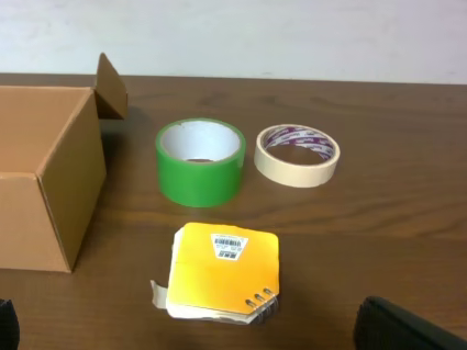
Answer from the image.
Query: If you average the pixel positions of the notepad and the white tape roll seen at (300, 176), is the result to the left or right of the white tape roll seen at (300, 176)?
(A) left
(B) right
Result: (A)
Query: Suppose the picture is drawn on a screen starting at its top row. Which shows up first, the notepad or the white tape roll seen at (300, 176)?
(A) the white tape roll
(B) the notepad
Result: (A)
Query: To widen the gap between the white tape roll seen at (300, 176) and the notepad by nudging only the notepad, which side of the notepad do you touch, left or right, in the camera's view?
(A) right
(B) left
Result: (A)
